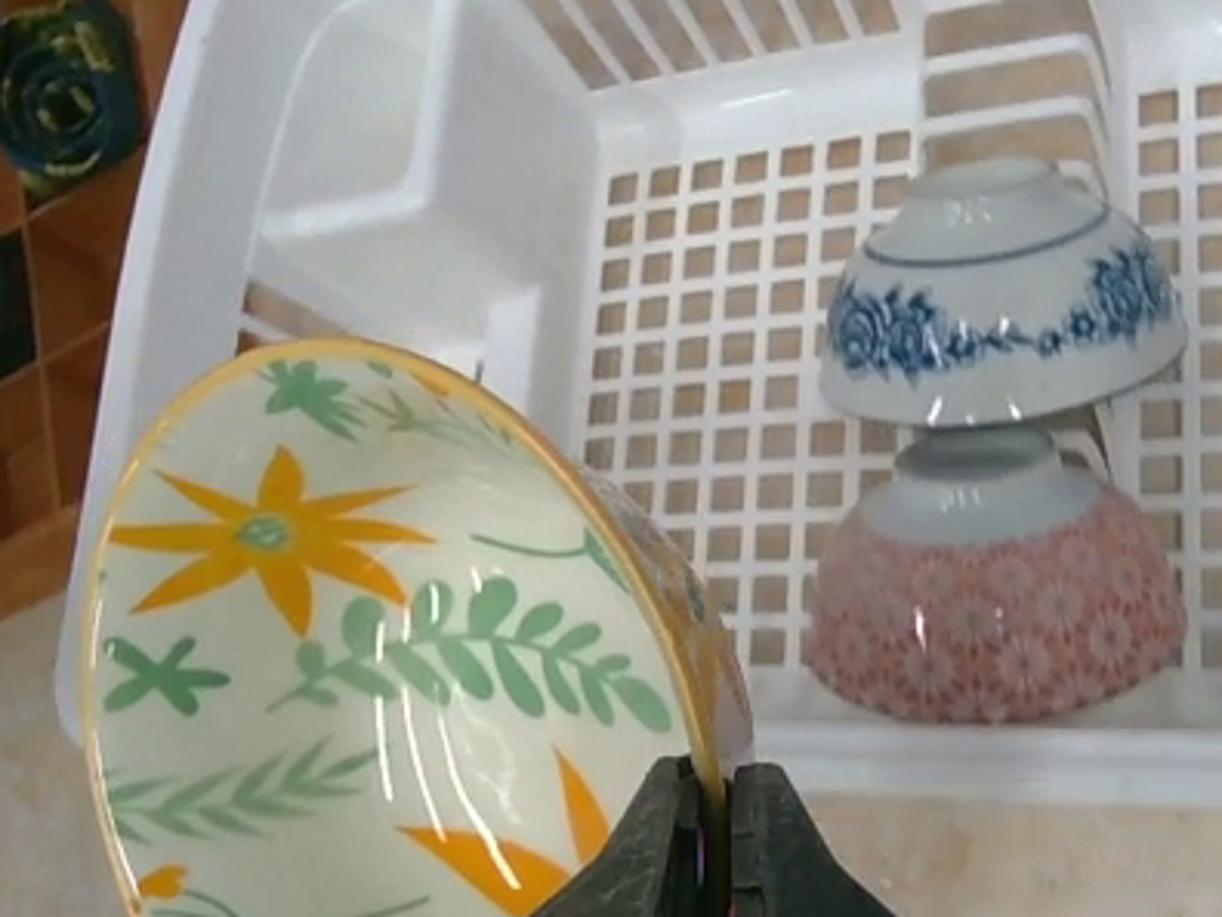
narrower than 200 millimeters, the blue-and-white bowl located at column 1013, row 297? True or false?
True.

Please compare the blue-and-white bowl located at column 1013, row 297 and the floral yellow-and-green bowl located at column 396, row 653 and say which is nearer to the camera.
The floral yellow-and-green bowl.

